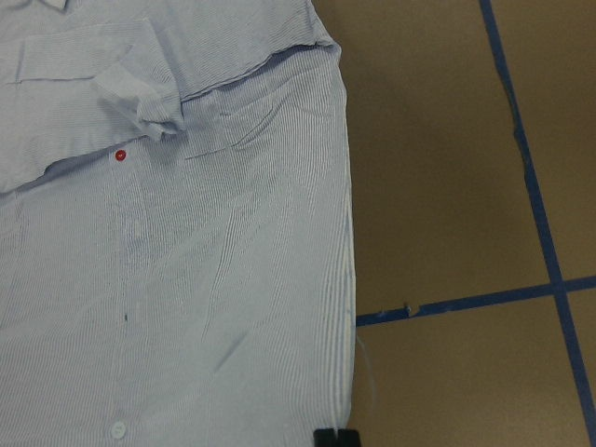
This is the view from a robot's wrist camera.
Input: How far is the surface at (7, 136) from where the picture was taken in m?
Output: 0.516 meters.
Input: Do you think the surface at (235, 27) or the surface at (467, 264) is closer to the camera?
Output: The surface at (467, 264).
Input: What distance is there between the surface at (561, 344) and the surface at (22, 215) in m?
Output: 0.573 meters.
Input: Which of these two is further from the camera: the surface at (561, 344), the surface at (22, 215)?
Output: The surface at (22, 215).
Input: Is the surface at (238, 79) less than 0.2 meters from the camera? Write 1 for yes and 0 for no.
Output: 0
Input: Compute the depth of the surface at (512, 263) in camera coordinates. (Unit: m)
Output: 0.383 meters.
